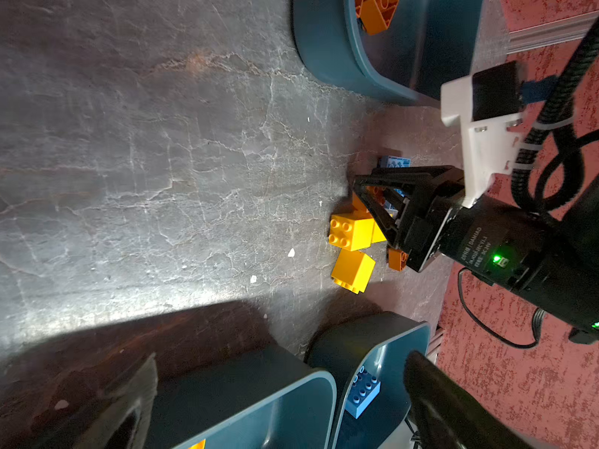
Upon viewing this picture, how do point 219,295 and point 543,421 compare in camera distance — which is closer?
point 219,295

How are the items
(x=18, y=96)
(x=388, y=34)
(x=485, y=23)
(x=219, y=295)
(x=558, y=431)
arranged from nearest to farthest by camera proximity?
1. (x=18, y=96)
2. (x=219, y=295)
3. (x=388, y=34)
4. (x=485, y=23)
5. (x=558, y=431)

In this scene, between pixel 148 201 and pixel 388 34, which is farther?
pixel 388 34

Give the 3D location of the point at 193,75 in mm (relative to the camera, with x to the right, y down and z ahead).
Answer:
(-69, -90, 158)

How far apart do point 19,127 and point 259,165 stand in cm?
14.0

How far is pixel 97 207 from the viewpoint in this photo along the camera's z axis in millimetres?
136

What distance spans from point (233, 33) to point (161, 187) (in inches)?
4.39

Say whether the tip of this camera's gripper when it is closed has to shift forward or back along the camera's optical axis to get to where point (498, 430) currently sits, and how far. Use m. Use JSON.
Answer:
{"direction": "back", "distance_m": 0.030}

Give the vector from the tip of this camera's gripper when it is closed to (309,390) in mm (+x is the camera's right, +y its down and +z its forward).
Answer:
(17, 103, 158)

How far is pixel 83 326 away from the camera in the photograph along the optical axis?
141mm

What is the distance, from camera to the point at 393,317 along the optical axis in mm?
398

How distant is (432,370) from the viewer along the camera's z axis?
84 millimetres

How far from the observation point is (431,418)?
0.09 m

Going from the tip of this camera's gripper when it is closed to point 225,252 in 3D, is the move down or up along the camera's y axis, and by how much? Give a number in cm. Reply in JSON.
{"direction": "up", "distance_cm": 2.9}

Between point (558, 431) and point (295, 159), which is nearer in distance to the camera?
point (295, 159)

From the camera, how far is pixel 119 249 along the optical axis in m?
0.15

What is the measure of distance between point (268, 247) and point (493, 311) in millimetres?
733

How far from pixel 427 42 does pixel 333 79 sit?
0.20m

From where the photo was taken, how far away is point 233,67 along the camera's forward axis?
0.18m

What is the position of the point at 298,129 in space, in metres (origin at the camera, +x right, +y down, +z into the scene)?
(-0.002, -0.081, 0.230)

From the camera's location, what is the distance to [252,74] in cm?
18.8

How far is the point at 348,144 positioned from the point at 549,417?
2.560 feet

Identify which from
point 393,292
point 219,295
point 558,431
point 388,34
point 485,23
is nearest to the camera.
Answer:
point 219,295

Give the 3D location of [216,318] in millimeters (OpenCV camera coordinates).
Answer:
(-70, 74, 208)

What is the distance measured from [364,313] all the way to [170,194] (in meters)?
0.34

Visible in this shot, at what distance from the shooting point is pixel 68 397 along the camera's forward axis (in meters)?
0.14

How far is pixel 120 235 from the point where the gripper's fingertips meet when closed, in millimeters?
122
